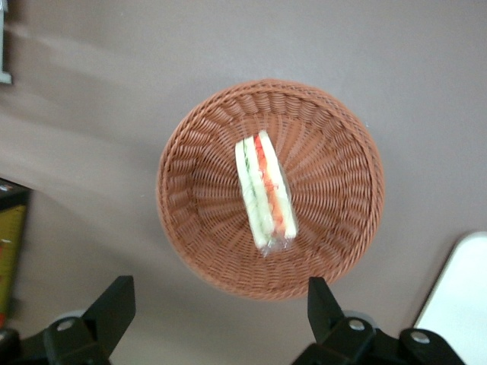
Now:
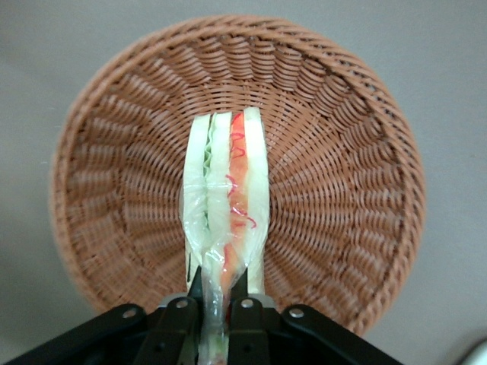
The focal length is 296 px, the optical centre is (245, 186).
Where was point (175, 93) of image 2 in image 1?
[214, 133]
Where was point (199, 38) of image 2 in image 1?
[224, 101]
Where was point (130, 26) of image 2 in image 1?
[176, 99]
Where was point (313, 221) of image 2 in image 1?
[319, 190]
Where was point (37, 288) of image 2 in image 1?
[154, 276]
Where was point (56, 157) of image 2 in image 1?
[158, 189]
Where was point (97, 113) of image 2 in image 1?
[175, 158]
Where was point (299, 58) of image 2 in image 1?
[283, 96]
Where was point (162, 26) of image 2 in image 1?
[195, 94]
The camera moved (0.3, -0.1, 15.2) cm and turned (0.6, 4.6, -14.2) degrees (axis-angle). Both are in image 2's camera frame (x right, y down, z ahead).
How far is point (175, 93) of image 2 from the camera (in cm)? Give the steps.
In image 1: (214, 133)
Lens distortion: small
Without the rotation = (214, 133) rotated by (-0.6, -4.6, 14.2) degrees = (204, 127)
Disparity in y = 127 - 93 = 34 px
Pixels from centre = 127 - 186 = -59 px
Depth = (focal length × move down - pixels from centre × move ahead) / disparity = (296 × (-0.1) - (-59) × 15.2) / 34 = (-29.6 - (-896.8)) / 34 = 867.2 / 34 = 25.5 cm
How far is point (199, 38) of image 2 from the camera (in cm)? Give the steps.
In image 1: (224, 101)
Lens distortion: small
Without the rotation = (224, 101) rotated by (-0.6, -4.6, 14.2) degrees = (222, 98)
Disparity in y = 98 - 38 = 60 px
Pixels from centre = 98 - 186 = -88 px
Depth = (focal length × move down - pixels from centre × move ahead) / disparity = (296 × (-0.1) - (-88) × 15.2) / 60 = (-29.6 - (-1337.6)) / 60 = 1308 / 60 = 21.8 cm
